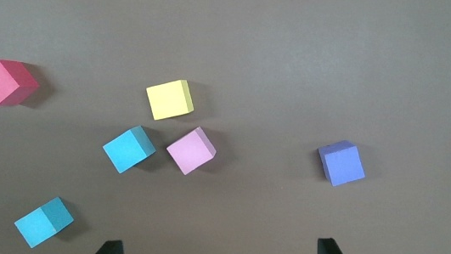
Which half of the photo would a careless crop have to discard to lose the light blue block seen at (341, 164), left or right?
Answer: right
If this photo were printed on clear film and viewed from the back, would the yellow cube seen at (170, 98) be on the right or left of the pink cube seen at (8, 83)?
Answer: left
Which way would a fan aimed from the light blue block seen at (341, 164) at the pink cube seen at (8, 83) push the air, left or right as seen by the camera?
Answer: left
